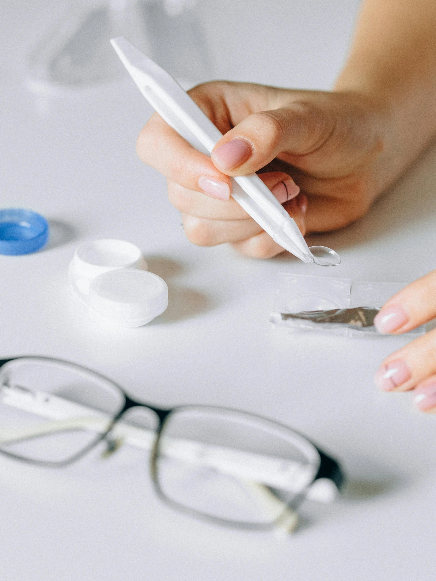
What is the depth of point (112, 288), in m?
0.529
